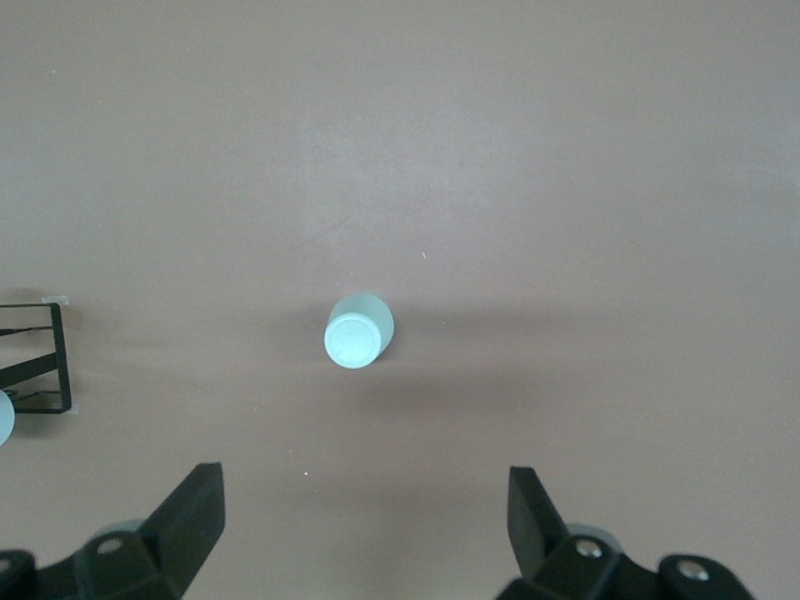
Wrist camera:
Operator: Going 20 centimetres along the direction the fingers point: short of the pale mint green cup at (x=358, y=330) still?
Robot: yep
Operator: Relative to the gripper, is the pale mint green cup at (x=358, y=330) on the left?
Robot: yep
